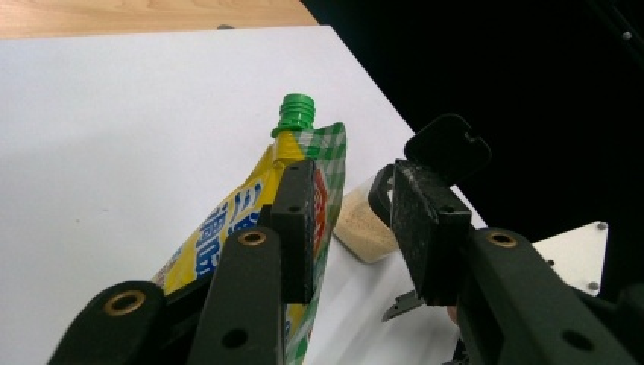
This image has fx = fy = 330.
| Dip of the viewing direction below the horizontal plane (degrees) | 41 |
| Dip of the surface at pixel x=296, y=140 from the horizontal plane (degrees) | 54 |
